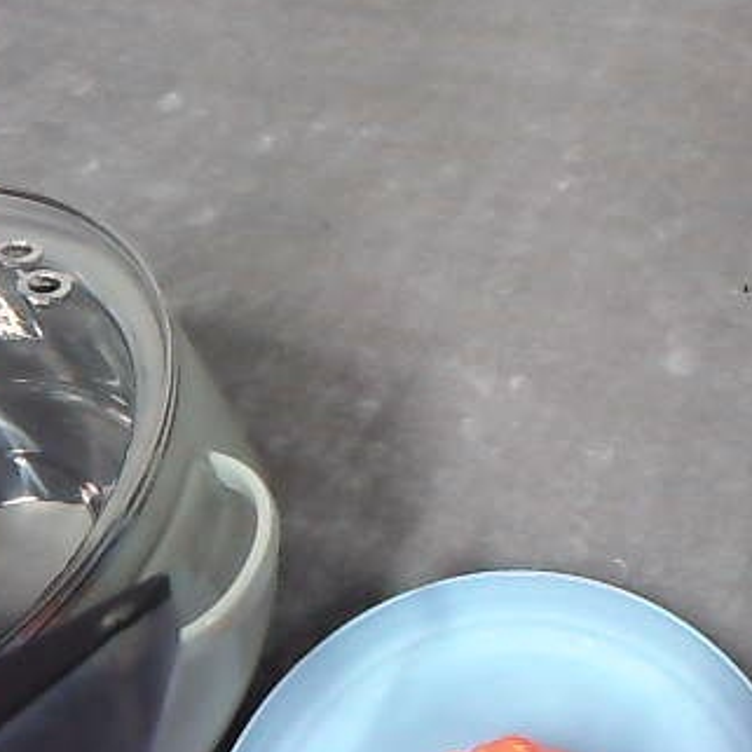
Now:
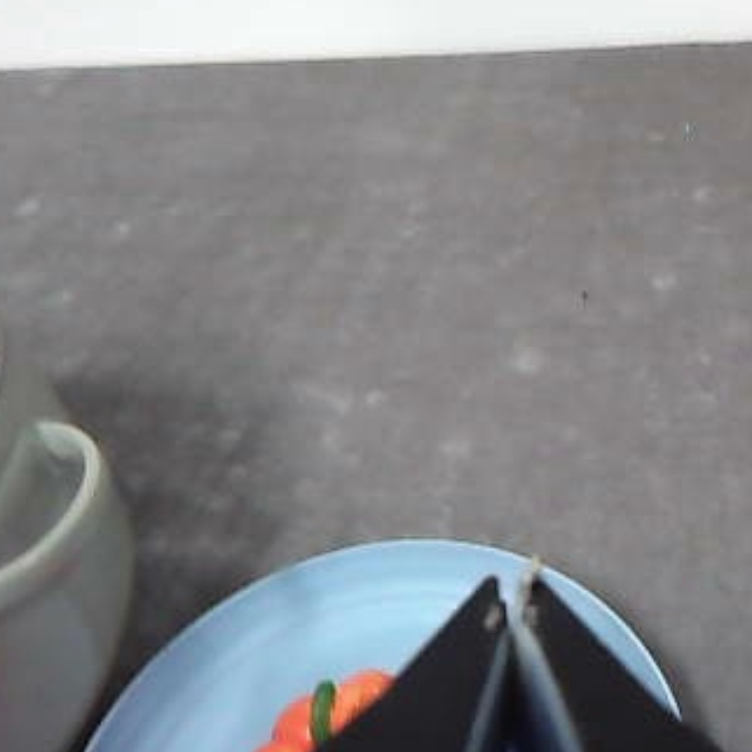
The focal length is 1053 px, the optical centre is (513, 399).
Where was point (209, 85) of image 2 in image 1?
out of view
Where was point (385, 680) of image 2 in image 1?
[529, 750]
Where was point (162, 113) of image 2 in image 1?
[309, 0]
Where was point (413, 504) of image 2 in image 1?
[551, 513]
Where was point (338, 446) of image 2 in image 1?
[478, 433]
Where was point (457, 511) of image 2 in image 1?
[597, 528]
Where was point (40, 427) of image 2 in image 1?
[212, 457]
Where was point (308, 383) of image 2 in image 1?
[450, 354]
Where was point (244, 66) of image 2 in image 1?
out of view
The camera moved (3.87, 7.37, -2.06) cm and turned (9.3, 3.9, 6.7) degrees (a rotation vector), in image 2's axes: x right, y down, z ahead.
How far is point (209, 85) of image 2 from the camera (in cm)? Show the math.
Match in image 1: out of view, so can't triangulate
Estimated depth ≈ 78.0 cm
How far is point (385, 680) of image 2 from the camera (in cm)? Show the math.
Match in image 1: (529, 750)
Lens distortion: small
Corrected for the turn = (529, 750) rotated by (-9.3, -3.9, -6.7) degrees = (510, 952)
Disparity in y = 952 - 680 = 272 px
Pixels from centre = 952 - 399 = 553 px
Depth = (focal length × move down - pixels from centre × move ahead) / disparity = (1053 × 7.37 - 553 × (-2.06)) / 272 = (7760.61 - (-1139.18)) / 272 = 8899.79 / 272 = 32.7 cm
